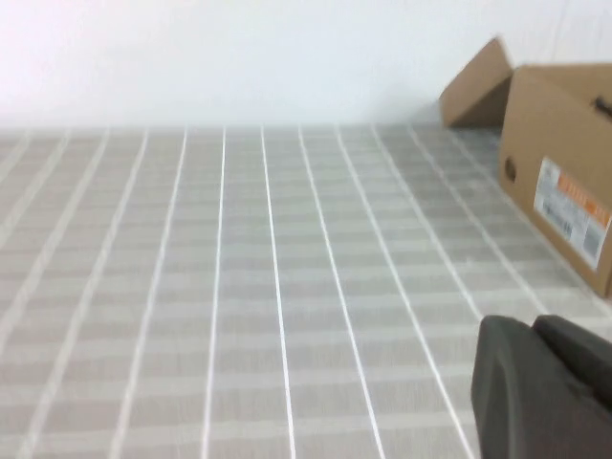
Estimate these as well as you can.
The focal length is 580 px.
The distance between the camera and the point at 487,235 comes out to 0.479 m.
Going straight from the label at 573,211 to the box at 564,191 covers 0.019 m.
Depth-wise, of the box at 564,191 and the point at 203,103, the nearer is the box at 564,191.
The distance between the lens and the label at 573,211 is 0.434 m.
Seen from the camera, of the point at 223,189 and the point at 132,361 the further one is the point at 223,189.
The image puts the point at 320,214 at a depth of 0.511 m.
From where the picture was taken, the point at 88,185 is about 0.561 m away.
